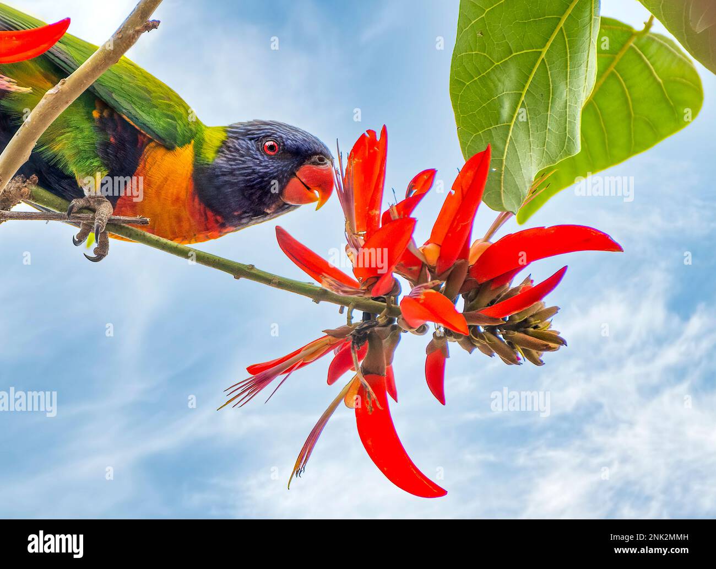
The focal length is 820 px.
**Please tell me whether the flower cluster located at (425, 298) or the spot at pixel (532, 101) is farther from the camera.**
The spot at pixel (532, 101).

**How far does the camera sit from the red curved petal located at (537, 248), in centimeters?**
Approximately 31.0 centimeters.

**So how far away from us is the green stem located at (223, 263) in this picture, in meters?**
Approximately 0.294 meters.

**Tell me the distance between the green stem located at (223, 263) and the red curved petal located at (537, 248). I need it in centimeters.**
Approximately 11.7 centimeters.

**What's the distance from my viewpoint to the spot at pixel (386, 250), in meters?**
Approximately 0.301 meters.

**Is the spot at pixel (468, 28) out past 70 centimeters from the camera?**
No.

